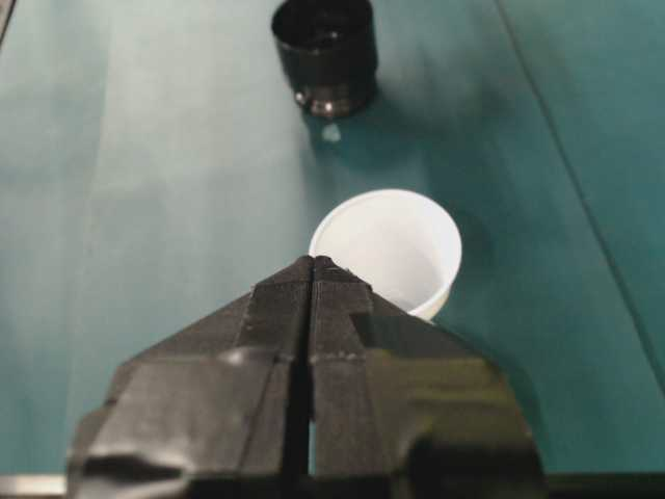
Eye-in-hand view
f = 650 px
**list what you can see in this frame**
A white cup, a black cylindrical object with a shiny base, a teal surface and the dark gripper fingers.

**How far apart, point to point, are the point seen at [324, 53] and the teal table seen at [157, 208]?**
It comes to 163 millimeters.

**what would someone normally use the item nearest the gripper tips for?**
It's normally used for holding a drink.

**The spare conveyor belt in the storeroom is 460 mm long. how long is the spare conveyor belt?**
The spare conveyor belt is 460 mm long.

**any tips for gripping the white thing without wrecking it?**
Light grip, avoid squeezing the rim.

